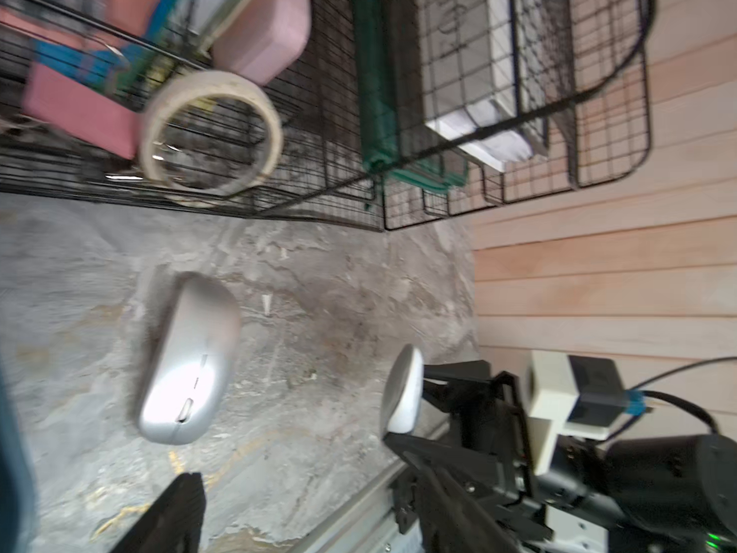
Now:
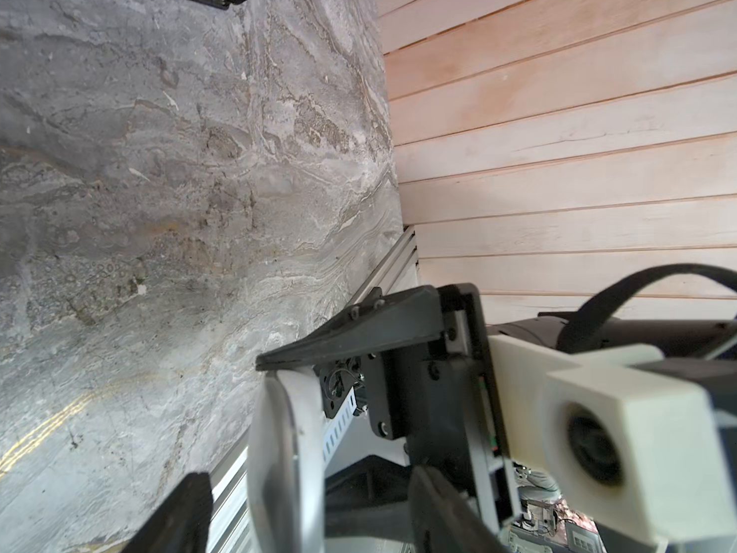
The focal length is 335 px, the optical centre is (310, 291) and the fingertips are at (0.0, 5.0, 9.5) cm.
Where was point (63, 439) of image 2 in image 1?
[263, 450]
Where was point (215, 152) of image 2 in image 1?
[362, 305]
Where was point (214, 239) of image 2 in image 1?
[352, 357]
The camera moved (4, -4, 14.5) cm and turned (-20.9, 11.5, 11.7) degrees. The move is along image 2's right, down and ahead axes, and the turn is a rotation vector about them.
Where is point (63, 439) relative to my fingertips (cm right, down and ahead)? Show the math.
Match in image 1: (263, 450)
Lens distortion: small
Without the rotation = (263, 450) rotated by (20.9, -11.5, -11.7) degrees = (220, 333)
Disparity in x = 220 - 63 = 157 px
Pixels from centre = 220 - 310 = -90 px
Depth = (focal length × move right - pixels from centre × move ahead) / disparity = (335 × 4 - (-90) × 14.5) / 157 = (1340 - (-1305)) / 157 = 2645 / 157 = 16.8 cm
Right of the camera ≈ -12.4 cm
Down from the camera ≈ 6.9 cm
Offset = (right, down, depth) - fingertips = (-12.4, 6.9, 16.8) - (0.0, 5.0, 9.5) = (-12.4, 1.9, 7.3) cm
Between the fingers? no
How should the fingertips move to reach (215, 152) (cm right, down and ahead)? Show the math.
Match in image 1: (362, 305)
Lens distortion: small
Without the rotation = (362, 305) rotated by (20.9, -11.5, -11.7) degrees = (284, 175)
Disparity in x = 284 - 215 = 69 px
Pixels from centre = 284 - 310 = -26 px
Depth = (focal length × move right - pixels from centre × move ahead) / disparity = (335 × 4 - (-26) × 14.5) / 69 = (1340 - (-377)) / 69 = 1717 / 69 = 24.9 cm
Right of the camera ≈ -7.1 cm
Down from the camera ≈ -9.7 cm
Offset = (right, down, depth) - fingertips = (-7.1, -9.7, 24.9) - (0.0, 5.0, 9.5) = (-7.1, -14.7, 15.4) cm
Between the fingers? no
